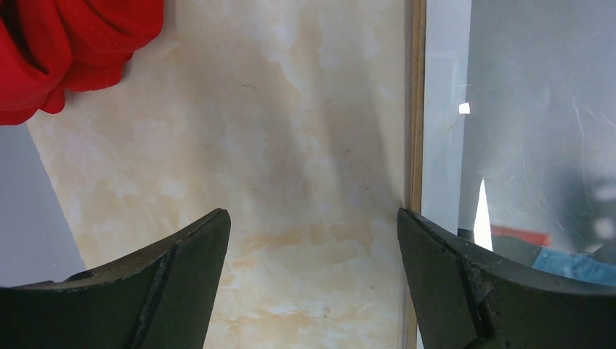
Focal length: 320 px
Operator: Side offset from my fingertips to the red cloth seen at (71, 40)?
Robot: 94mm left
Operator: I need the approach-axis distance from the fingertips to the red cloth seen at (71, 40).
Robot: 36mm
